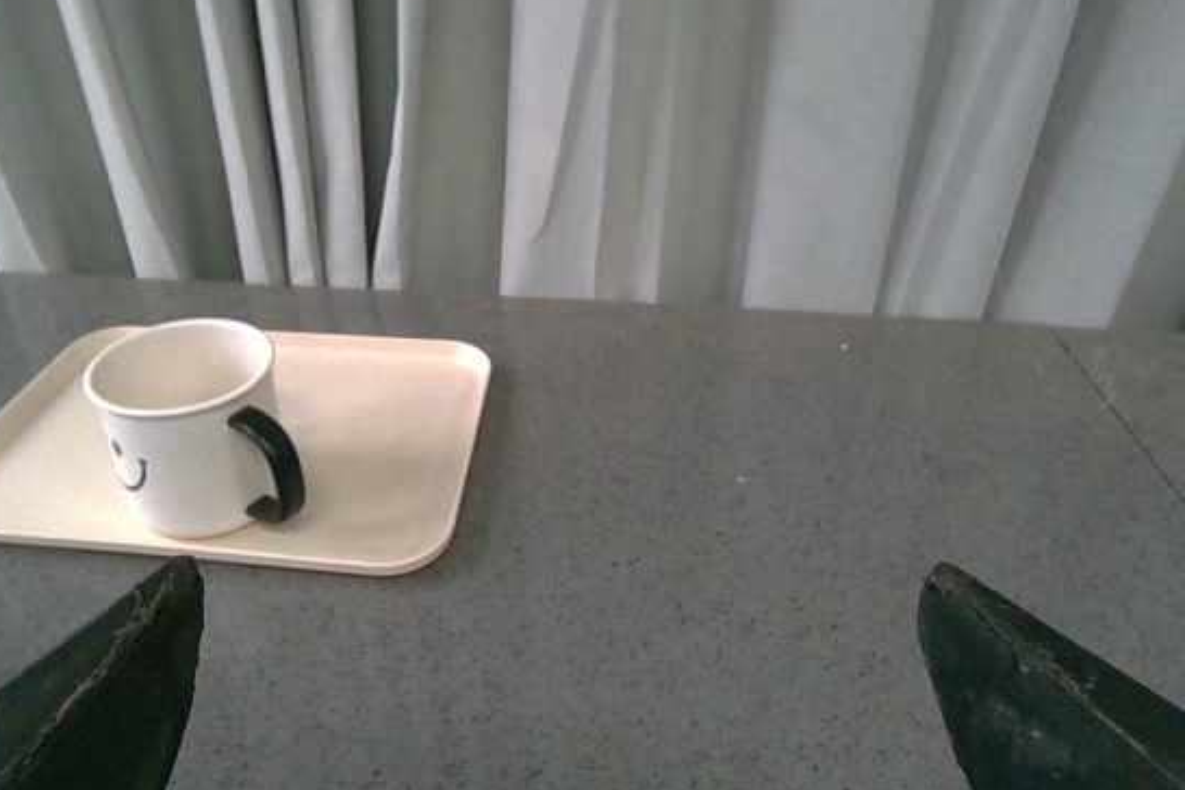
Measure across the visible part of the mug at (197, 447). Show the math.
Physical size ≈ 12.0 cm
Endpoints: (168, 324), (217, 532)
Size in the image = √((217 - 168)² + (532 - 324)²) = 214 px
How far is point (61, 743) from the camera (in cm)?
7.1
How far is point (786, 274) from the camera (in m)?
0.654
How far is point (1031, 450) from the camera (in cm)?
51.9
